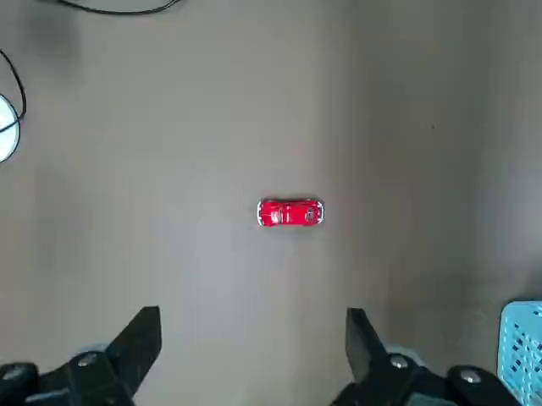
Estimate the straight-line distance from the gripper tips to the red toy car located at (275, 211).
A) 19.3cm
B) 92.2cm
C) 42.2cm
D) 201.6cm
C
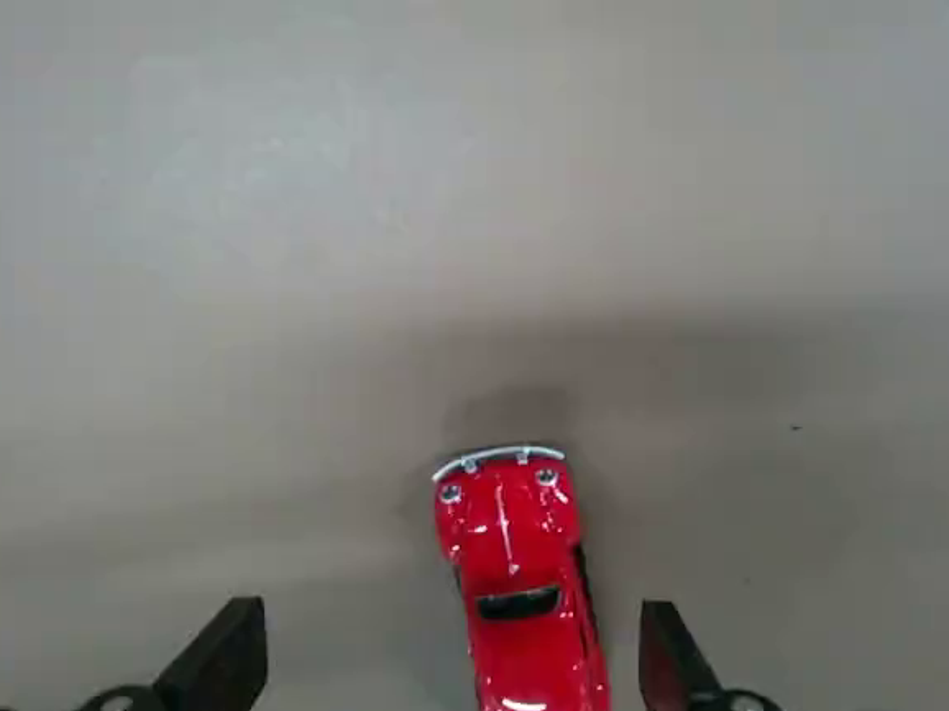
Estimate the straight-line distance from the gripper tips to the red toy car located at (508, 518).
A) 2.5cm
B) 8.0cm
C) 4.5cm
C
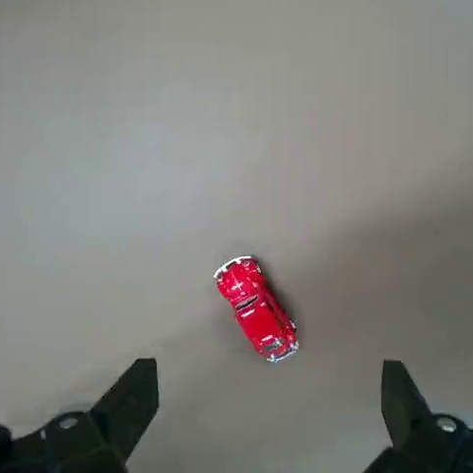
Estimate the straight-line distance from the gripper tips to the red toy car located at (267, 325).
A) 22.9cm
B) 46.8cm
A
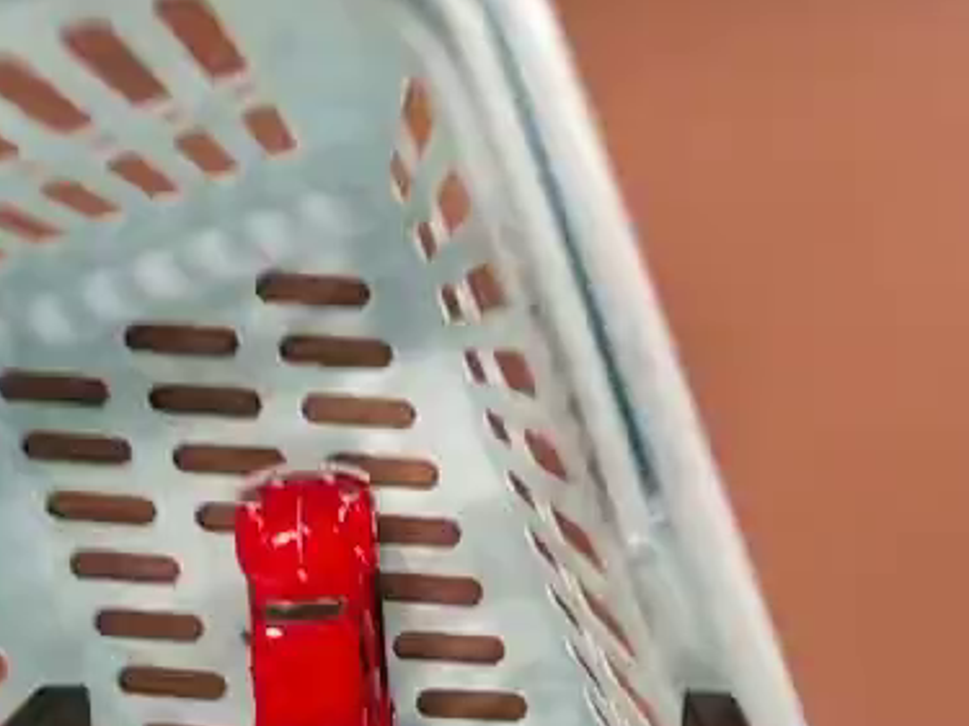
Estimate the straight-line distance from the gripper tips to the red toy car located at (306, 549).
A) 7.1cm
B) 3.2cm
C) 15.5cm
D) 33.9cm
C
